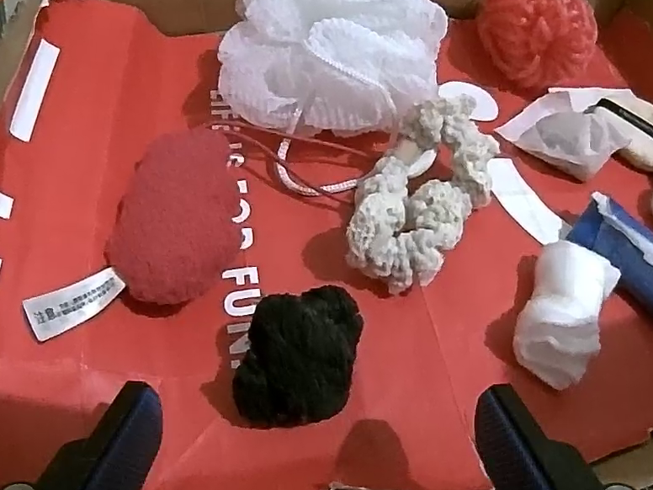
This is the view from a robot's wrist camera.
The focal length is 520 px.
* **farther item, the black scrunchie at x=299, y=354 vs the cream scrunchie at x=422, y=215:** the cream scrunchie
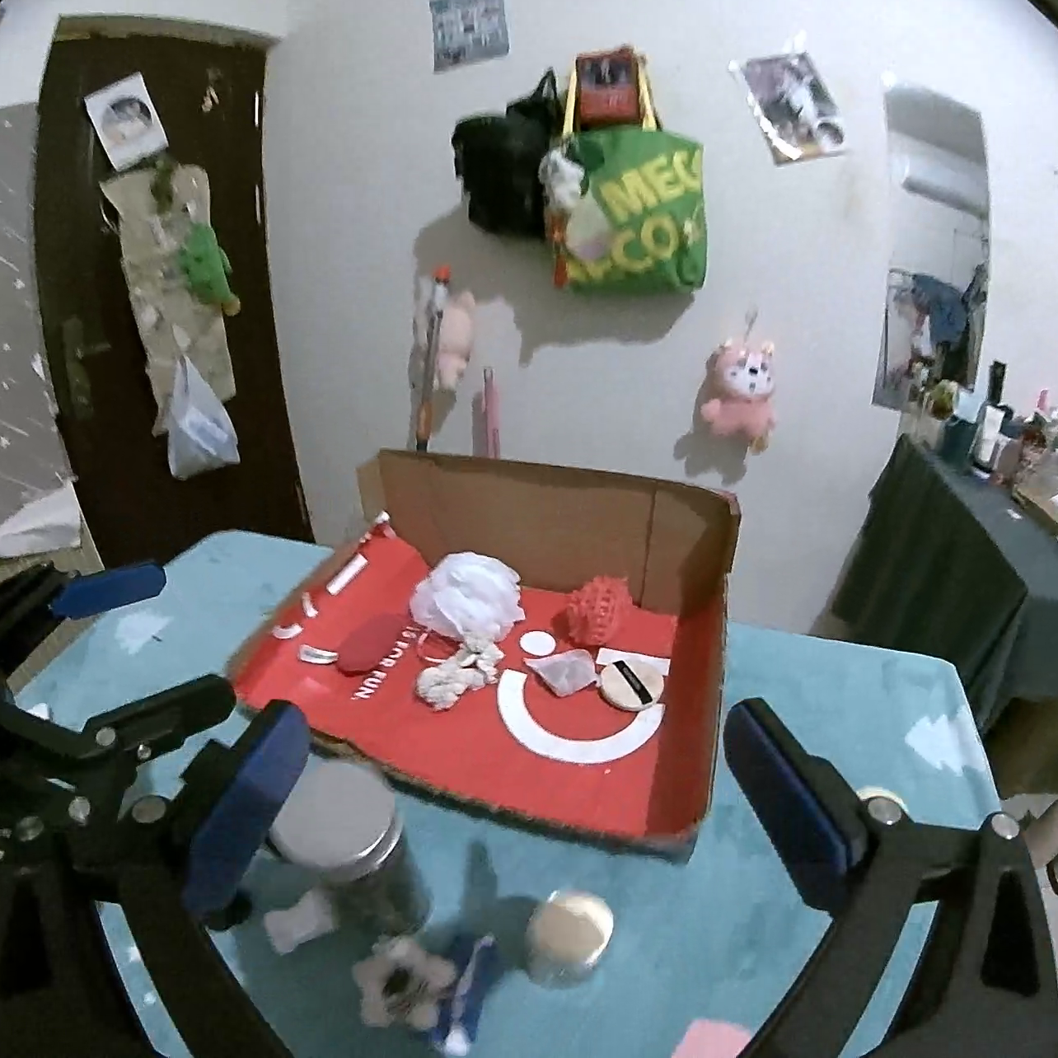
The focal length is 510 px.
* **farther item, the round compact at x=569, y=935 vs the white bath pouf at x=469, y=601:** the white bath pouf
